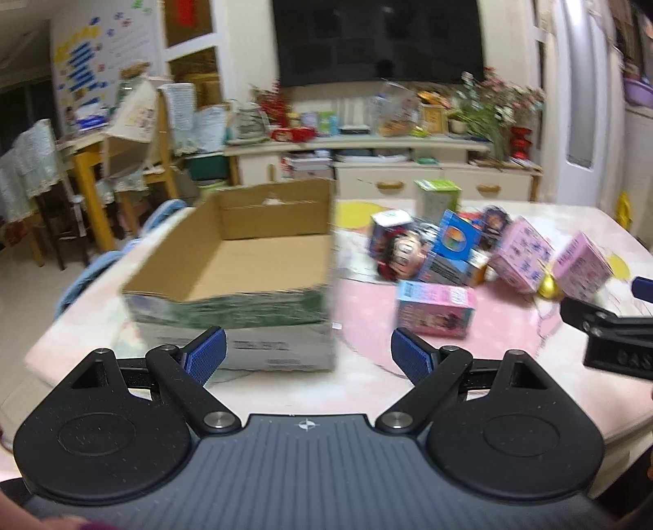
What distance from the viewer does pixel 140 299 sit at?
0.230 m

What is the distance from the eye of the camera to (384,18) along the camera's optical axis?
114.3cm

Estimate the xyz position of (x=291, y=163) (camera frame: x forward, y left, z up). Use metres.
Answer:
(1.475, 0.123, 0.530)

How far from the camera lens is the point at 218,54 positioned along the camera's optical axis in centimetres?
155.2

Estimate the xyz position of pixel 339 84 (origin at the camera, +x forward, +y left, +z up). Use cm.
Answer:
(145.6, -13.2, 101.0)

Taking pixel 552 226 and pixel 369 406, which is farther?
pixel 552 226

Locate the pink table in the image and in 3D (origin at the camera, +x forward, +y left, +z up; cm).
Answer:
[367,309], at (32.6, -5.6, -4.5)

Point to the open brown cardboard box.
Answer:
[244,261]

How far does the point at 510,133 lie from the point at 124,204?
7.449 ft

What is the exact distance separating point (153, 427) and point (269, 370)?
0.710 feet

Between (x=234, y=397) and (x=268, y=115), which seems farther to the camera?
(x=268, y=115)

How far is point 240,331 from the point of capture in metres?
0.235

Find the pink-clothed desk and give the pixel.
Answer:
(503, 323)

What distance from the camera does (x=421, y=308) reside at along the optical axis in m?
0.261

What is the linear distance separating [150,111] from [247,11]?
879mm

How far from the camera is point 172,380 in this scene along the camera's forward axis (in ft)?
0.251

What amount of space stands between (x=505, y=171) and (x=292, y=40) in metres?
1.313

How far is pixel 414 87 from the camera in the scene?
1357mm

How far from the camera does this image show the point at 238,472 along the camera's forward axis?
0.047m

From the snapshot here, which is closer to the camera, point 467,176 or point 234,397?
point 234,397
